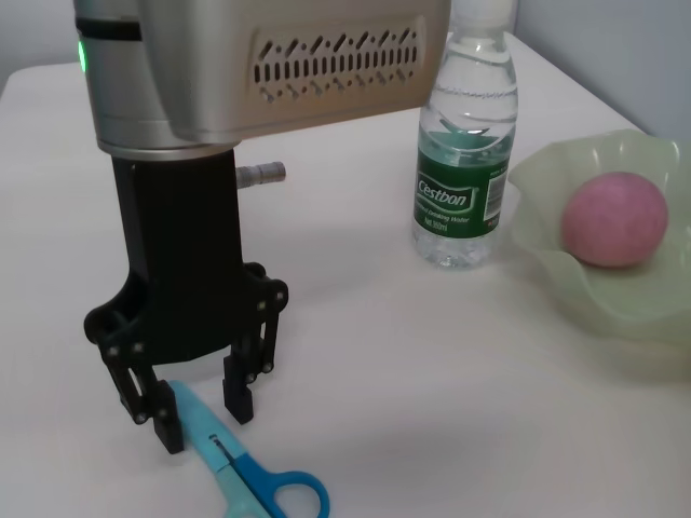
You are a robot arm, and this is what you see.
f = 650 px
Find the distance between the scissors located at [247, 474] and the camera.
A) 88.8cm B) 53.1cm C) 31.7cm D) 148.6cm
C
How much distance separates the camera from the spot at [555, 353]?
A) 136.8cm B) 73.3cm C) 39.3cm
C
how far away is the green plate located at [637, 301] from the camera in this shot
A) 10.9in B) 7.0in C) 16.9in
C
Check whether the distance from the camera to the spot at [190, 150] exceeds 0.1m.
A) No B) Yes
B
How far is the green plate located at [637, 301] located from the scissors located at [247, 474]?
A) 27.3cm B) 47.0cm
A
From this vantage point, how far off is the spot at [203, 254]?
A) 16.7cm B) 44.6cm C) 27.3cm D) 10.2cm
C
